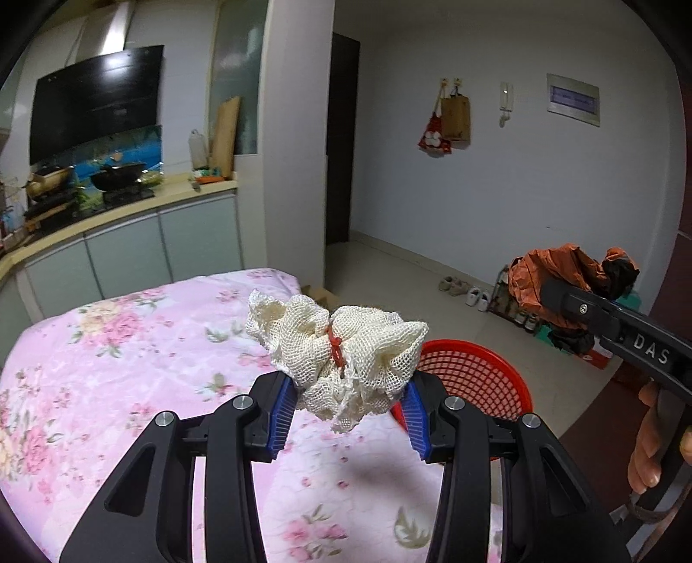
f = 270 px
Could you check which is nearer to the camera, the point at 515,382 or the point at 550,182?
the point at 515,382
Give the range difference of the point at 325,58 relative to the point at 227,360.
51.6 centimetres
The point at 278,78 — depth?
75.8 centimetres
